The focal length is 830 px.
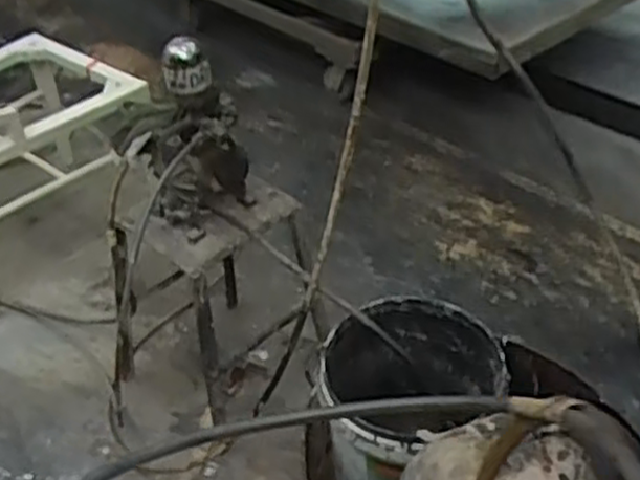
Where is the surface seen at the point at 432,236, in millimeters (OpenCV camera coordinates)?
(288, -9, 2135)

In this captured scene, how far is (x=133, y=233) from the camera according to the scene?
1510 mm

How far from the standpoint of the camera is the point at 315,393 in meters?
1.40

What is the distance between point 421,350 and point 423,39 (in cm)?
93.2

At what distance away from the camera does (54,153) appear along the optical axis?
233.3 centimetres

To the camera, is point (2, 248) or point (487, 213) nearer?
point (2, 248)

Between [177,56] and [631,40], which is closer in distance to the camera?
[177,56]

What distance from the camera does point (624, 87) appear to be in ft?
7.95

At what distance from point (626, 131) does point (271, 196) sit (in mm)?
1192

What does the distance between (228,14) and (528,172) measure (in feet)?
3.22

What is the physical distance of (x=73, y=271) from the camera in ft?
6.67

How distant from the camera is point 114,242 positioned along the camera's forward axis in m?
1.53

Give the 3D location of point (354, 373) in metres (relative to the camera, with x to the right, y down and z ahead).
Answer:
(0.064, 0.247, 1.531)

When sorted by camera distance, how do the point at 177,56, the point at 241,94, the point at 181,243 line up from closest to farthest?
the point at 177,56, the point at 181,243, the point at 241,94

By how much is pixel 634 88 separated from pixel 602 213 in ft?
1.62

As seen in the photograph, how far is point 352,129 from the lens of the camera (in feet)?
3.74

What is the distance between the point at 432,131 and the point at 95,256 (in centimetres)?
97.8

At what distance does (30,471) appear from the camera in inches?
62.19

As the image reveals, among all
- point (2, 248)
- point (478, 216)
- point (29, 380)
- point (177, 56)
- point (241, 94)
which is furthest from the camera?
point (241, 94)

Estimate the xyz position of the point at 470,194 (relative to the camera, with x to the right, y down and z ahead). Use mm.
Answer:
(405, -122, 2231)

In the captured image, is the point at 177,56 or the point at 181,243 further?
the point at 181,243

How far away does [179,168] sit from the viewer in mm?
1399

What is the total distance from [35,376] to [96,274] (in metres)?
0.39
